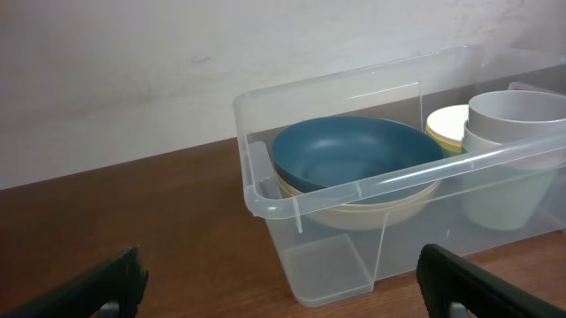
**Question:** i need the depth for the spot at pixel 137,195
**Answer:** I'd estimate 48.3 centimetres.

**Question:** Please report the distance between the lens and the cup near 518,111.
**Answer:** 27.5 centimetres from the camera.

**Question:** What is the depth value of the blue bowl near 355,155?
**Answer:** Approximately 42.1 centimetres.

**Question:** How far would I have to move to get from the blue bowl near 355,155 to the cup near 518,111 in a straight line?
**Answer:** Around 19.5 centimetres, point to point.

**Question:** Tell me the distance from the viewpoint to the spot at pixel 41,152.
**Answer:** About 57.6 centimetres from the camera.

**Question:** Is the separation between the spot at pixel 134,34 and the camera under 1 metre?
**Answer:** yes

